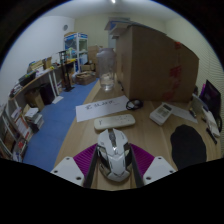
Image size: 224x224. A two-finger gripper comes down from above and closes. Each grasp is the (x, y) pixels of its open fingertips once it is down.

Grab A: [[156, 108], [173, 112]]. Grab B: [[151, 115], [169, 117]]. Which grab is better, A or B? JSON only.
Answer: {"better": "A", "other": "too_narrow"}

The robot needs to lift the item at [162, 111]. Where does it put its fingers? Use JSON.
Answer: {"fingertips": [[154, 108], [170, 119]]}

